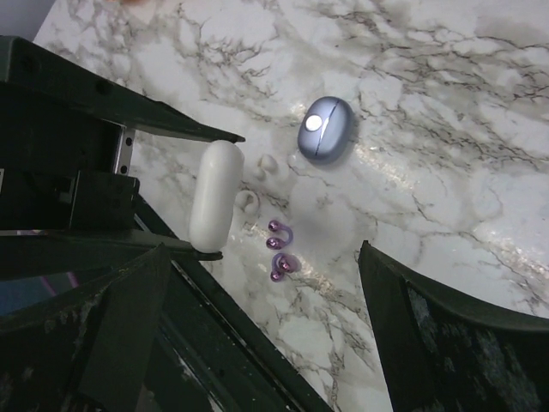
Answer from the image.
- dist the round lavender-blue charging case at 325,129 to the point at 51,125: 211 millimeters
- depth of the round lavender-blue charging case at 325,129: 308 millimeters
- the point at 154,160 z-depth: 422 millimeters
- sensor-to-point at 54,302 distance: 87 millimeters
- the point at 383,305 camera depth: 114 millimeters
- camera range to the point at 51,125: 180 millimeters
- sensor-to-point at 209,67 distance: 402 millimeters
